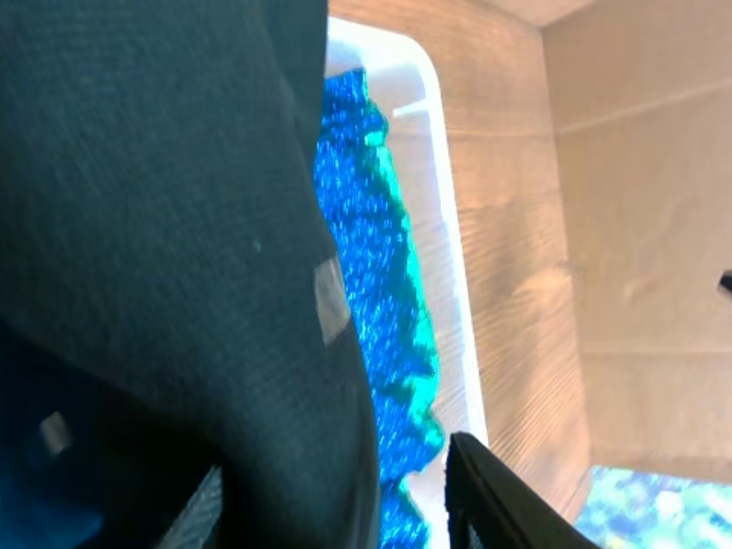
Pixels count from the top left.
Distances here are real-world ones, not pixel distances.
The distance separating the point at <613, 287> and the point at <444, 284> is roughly 659 millimeters.
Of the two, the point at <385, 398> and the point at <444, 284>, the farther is the point at <444, 284>.
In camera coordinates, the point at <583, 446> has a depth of 892 millimeters.
